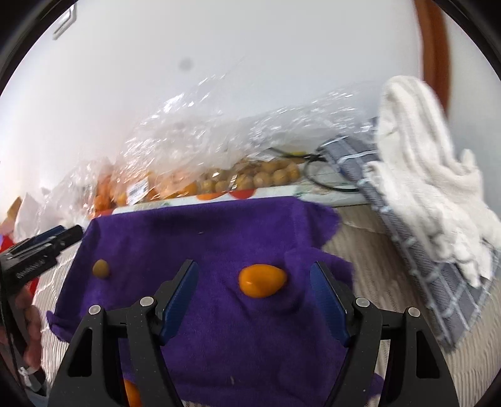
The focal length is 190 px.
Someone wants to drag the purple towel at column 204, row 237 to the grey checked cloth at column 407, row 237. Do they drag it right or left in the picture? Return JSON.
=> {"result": "right"}
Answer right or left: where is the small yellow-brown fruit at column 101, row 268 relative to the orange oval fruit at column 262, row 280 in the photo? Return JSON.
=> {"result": "left"}
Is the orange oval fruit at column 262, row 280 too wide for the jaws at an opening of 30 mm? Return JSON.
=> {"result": true}
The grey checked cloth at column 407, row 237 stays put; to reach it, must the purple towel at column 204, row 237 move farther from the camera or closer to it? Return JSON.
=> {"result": "closer"}
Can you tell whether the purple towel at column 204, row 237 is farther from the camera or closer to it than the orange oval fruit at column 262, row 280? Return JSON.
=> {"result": "farther"}
